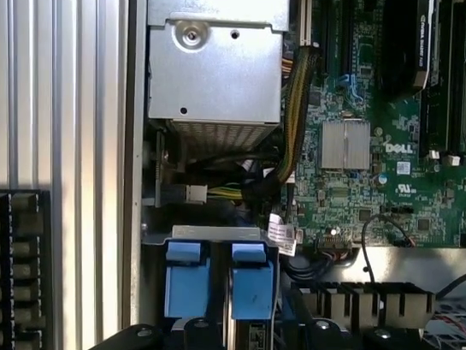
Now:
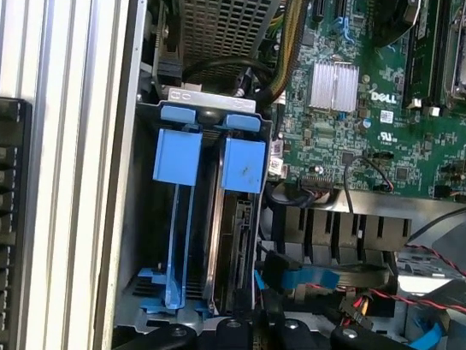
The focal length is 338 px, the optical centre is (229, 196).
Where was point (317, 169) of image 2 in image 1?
[333, 231]
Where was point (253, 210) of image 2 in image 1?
[266, 332]
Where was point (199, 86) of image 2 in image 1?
[205, 187]
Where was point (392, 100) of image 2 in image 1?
[408, 150]
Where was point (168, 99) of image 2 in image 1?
[173, 236]
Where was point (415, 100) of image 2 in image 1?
[432, 152]
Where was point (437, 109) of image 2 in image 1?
[457, 158]
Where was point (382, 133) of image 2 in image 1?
[400, 186]
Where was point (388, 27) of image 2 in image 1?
[397, 87]
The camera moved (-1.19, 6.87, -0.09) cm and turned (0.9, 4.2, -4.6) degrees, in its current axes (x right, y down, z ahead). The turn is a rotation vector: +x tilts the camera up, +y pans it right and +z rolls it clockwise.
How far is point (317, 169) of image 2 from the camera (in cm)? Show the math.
In image 1: (333, 231)
Lens distortion: small
Corrected for the turn = (333, 231) rotated by (-0.9, -4.2, 4.6) degrees = (303, 243)
Parallax in y = 243 - 169 = 74 px
Pixels from centre = 243 - 196 = 47 px
Depth = (focal length * move down - pixels from centre * move ahead) / parallax = (338 * 6.87 - 47 * (-0.09)) / 74 = (2322.06 - (-4.23)) / 74 = 2326.29 / 74 = 31.4 cm
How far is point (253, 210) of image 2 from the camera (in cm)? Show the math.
In image 1: (266, 332)
Lens distortion: small
Corrected for the turn = (266, 332) rotated by (-0.9, -4.2, 4.6) degrees = (230, 339)
Parallax in y = 339 - 210 = 129 px
Pixels from centre = 339 - 196 = 143 px
Depth = (focal length * move down - pixels from centre * move ahead) / parallax = (338 * 6.87 - 143 * (-0.09)) / 129 = (2322.06 - (-12.87)) / 129 = 2334.93 / 129 = 18.1 cm
